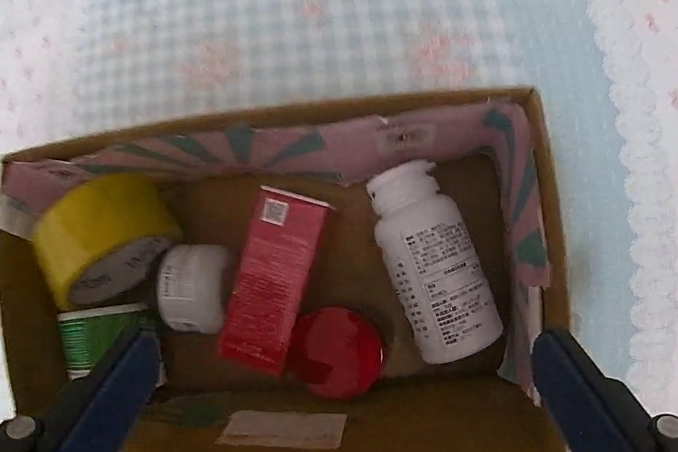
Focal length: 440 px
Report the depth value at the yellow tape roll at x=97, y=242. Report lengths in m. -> Roughly 0.214 meters
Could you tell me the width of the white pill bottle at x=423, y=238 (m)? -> Roughly 0.046 meters
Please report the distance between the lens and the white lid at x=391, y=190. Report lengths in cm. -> Roughly 22.7 centimeters
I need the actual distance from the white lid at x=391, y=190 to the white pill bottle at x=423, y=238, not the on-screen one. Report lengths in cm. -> Roughly 3.0 centimeters
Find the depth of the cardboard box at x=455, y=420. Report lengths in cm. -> Roughly 19.3 centimeters
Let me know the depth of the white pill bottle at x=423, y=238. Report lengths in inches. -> Roughly 8.5 inches
